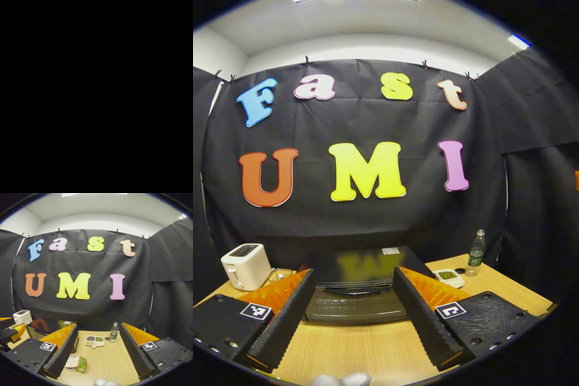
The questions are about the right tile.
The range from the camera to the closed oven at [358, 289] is 0.268 m.
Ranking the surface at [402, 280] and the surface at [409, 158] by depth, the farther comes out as the surface at [409, 158].
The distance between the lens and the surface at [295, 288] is 0.089 m.
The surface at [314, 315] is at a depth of 0.261 m.
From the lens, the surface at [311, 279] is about 0.117 m away.
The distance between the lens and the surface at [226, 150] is 0.520 m.
